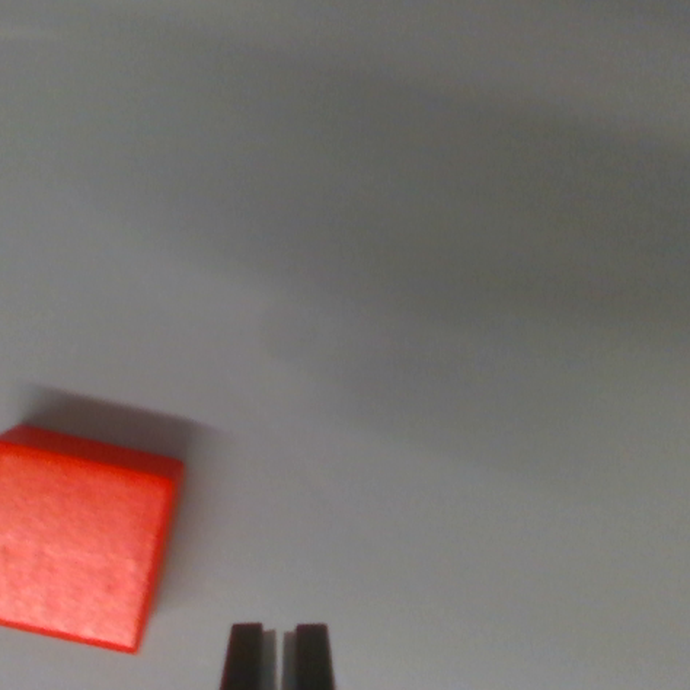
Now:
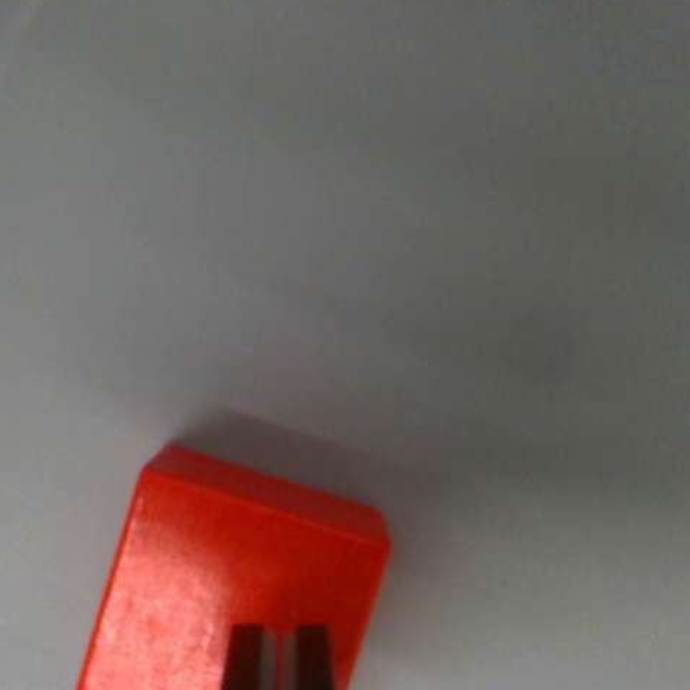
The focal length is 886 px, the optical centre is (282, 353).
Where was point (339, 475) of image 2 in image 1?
[149, 437]
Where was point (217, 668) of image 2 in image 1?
[56, 580]
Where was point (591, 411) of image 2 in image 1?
[325, 376]
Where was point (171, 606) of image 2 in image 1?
[18, 537]
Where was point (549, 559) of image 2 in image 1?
[304, 486]
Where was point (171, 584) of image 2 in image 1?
[16, 522]
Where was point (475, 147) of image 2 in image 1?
[225, 191]
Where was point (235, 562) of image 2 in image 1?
[61, 502]
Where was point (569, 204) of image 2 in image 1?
[296, 228]
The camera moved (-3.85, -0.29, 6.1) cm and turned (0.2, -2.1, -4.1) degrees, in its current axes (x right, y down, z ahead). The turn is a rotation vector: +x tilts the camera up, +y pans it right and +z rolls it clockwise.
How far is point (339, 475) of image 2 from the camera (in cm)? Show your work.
Same point in image 1: (149, 437)
Lens distortion: small
Without the rotation = (149, 437) rotated by (-0.2, 2.1, 4.1) degrees = (176, 431)
Parallax in x = 176 - 339 = -163 px
Pixels from centre = 176 - 282 = -106 px
Depth = (focal length · move right - pixels from centre · move ahead) / parallax = (886 · (-3.85) - (-106) · 6.1) / (-163) = (-3411.1 - (-646.6)) / (-163) = -2764.5 / (-163) = 17.0 cm
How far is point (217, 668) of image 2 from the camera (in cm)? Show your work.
Same point in image 1: (56, 580)
Lens distortion: small
Without the rotation = (56, 580) rotated by (-0.2, 2.1, 4.1) degrees = (75, 566)
Parallax in x = 75 - 217 = -142 px
Pixels from centre = 75 - 282 = -207 px
Depth = (focal length · move right - pixels from centre · move ahead) / parallax = (886 · (-3.85) - (-207) · 6.1) / (-142) = (-3411.1 - (-1262.7)) / (-142) = -2148.4 / (-142) = 15.1 cm
